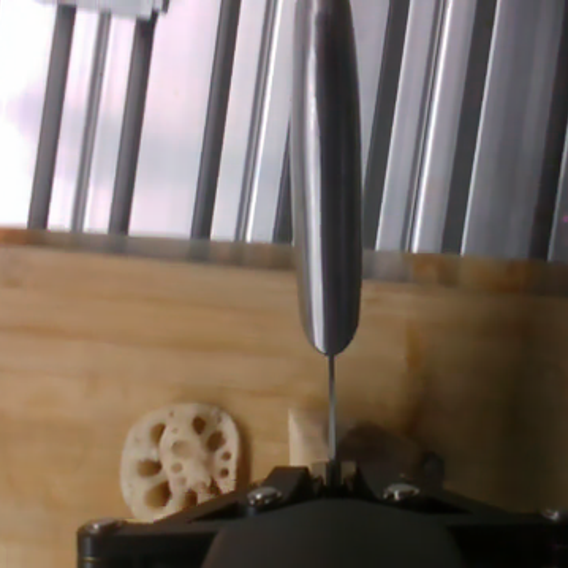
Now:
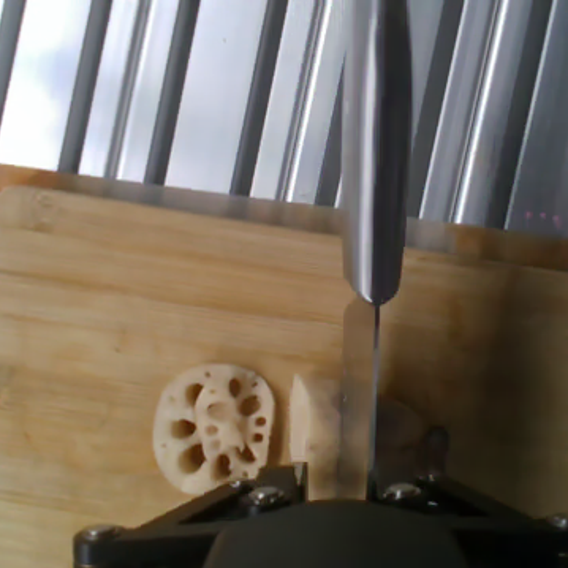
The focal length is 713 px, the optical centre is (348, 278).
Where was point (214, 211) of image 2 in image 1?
[176, 256]
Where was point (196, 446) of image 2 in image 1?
[163, 484]
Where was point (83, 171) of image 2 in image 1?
[51, 223]
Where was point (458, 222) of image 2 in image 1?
[414, 250]
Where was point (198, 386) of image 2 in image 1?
[162, 426]
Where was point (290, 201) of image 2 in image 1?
[249, 241]
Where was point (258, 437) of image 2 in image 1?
[224, 472]
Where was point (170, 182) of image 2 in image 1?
[133, 229]
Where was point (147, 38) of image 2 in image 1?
[105, 91]
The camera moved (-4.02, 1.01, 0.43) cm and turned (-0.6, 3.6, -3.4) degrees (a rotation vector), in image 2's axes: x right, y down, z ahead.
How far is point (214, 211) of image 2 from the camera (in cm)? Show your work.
Same point in image 1: (176, 256)
Lens distortion: small
Without the rotation = (176, 256) rotated by (0.6, -3.6, 3.4) degrees = (130, 236)
Disparity in x = 130 − 214 = -84 px
Pixels from centre = 130 − 348 = -218 px
Depth = (focal length × move right − pixels from centre × move ahead) ÷ disparity = (713 × (-4.02) − (-218) × 0.43) ÷ (-84) = (-2866.26 − (-93.74)) ÷ (-84) = -2772.52 ÷ (-84) = 33.0 cm
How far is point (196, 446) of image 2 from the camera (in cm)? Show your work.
Same point in image 1: (163, 484)
Lens distortion: small
Without the rotation = (163, 484) rotated by (0.6, -3.6, 3.4) degrees = (103, 467)
Disparity in x = 103 − 196 = -93 px
Pixels from centre = 103 − 348 = -245 px
Depth = (focal length × move right − pixels from centre × move ahead) ÷ disparity = (713 × (-4.02) − (-245) × 0.43) ÷ (-93) = (-2866.26 − (-105.35)) ÷ (-93) = -2760.91 ÷ (-93) = 29.7 cm
